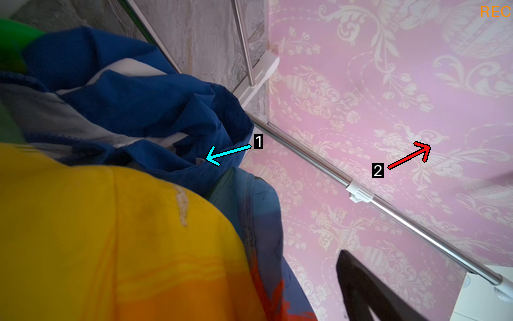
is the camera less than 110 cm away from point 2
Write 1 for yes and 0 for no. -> 1
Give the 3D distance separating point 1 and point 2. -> 56.2 cm
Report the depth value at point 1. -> 21.2 cm
